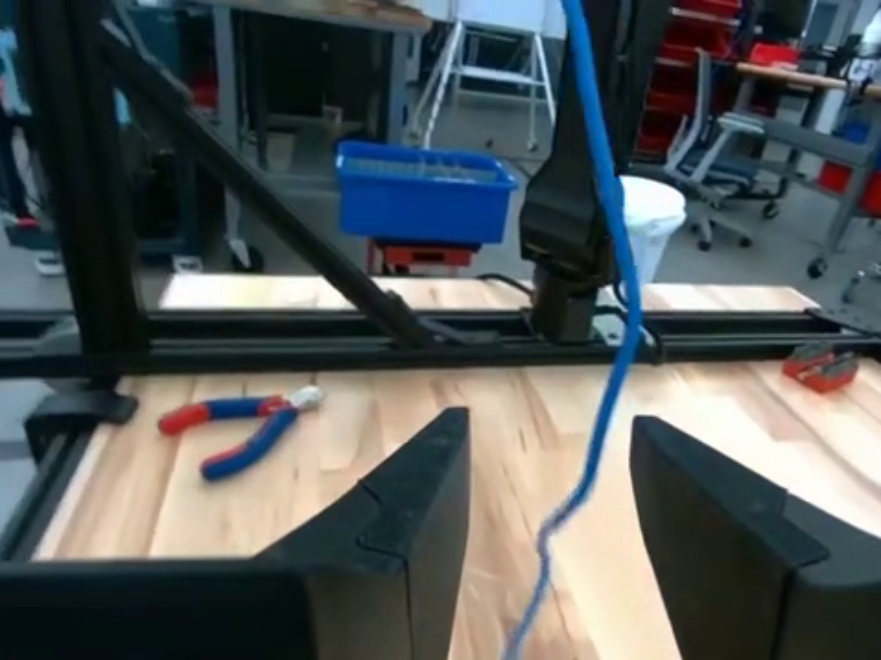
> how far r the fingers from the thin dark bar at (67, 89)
about 381 mm
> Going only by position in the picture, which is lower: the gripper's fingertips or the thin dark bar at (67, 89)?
the gripper's fingertips
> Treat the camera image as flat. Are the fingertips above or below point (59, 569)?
above
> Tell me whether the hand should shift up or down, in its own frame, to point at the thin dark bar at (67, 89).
up
